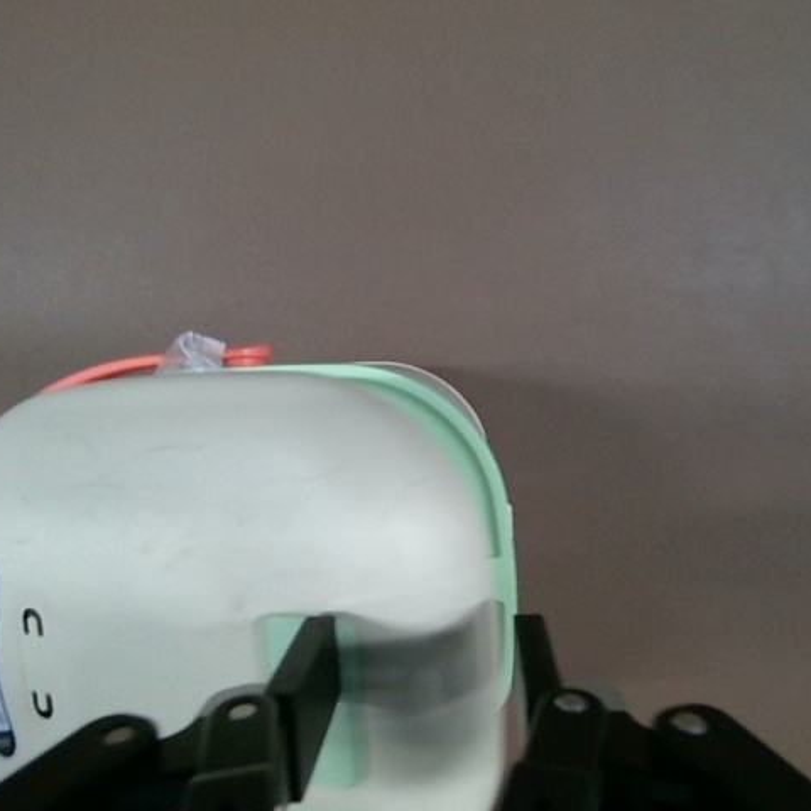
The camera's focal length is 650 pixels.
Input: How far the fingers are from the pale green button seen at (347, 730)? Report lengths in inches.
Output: I estimate 1.1 inches.
